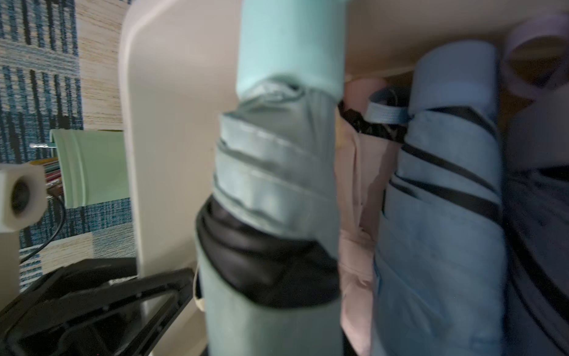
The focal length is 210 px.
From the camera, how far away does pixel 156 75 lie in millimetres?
113

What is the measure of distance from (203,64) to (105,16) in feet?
1.481

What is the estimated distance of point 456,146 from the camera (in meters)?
0.081

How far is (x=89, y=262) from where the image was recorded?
0.438 feet

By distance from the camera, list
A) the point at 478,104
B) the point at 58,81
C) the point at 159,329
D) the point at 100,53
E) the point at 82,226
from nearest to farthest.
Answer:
the point at 478,104 < the point at 159,329 < the point at 58,81 < the point at 100,53 < the point at 82,226

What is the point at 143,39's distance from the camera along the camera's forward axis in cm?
10.0

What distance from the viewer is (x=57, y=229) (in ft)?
1.412

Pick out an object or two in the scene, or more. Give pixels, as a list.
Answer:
- mint-green umbrella (275, 153)

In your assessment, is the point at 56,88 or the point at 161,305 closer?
the point at 161,305

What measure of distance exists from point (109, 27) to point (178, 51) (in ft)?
1.479

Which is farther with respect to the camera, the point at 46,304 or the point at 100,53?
the point at 100,53

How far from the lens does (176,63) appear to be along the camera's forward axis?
11.5 centimetres

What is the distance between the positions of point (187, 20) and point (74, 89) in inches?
18.69

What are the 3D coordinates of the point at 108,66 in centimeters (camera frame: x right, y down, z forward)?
(-35.9, -21.2, 40.9)

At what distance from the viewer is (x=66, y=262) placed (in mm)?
468

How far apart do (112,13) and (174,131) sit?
45.4 centimetres

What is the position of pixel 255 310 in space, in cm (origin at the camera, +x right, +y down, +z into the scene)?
(-0.7, 2.9, 4.9)

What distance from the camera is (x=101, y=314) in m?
0.095
